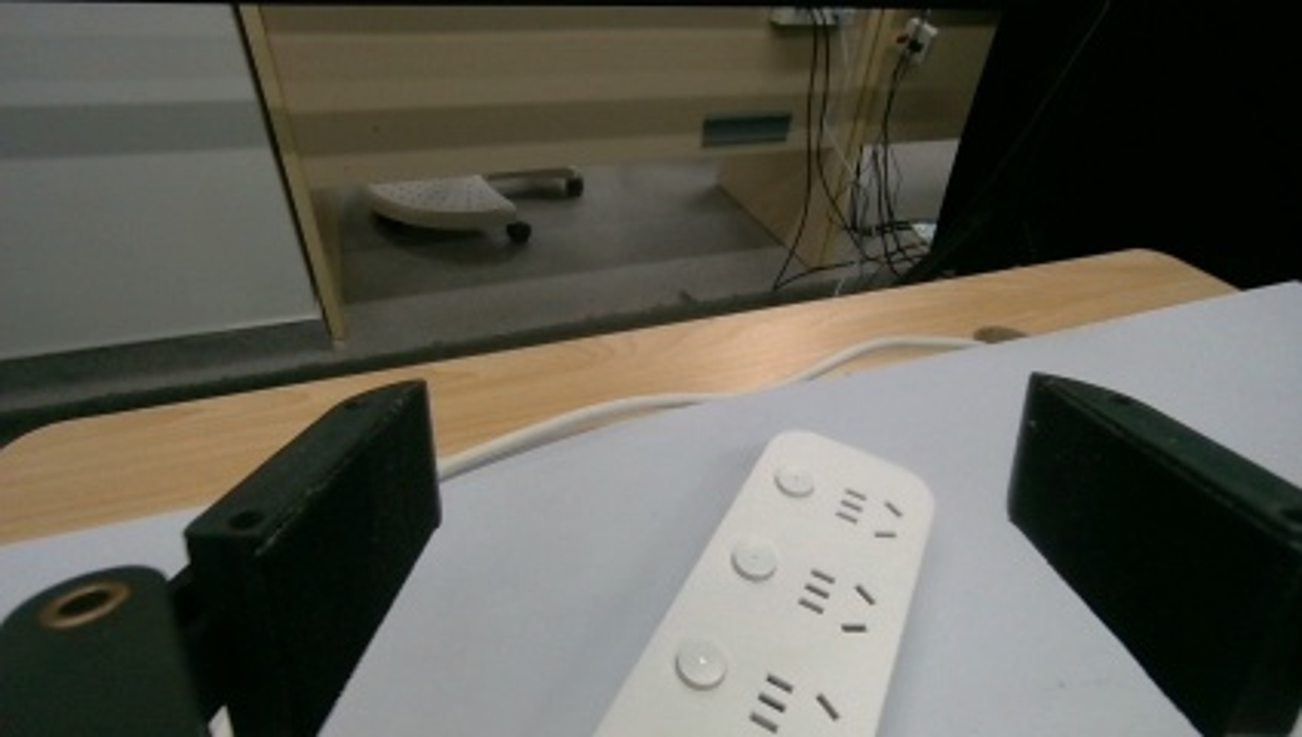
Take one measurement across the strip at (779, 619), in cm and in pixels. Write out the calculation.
True span ≈ 6.6 cm
Opposite edges: (696, 569), (888, 684)
Apparent span = √((888 − 696)² + (684 − 569)²) = 224 px
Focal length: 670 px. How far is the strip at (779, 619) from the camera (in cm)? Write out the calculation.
Distance from the camera = focal length × true span / apparent span = 670 × 6.6 / 224 = 19.7 cm
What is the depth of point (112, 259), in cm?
115.1
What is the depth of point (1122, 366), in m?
0.39
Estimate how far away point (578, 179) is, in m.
2.14
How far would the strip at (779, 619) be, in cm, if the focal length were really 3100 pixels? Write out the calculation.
Distance from the camera = focal length × true span / apparent span = 3100 × 6.6 / 224 = 91.3 cm
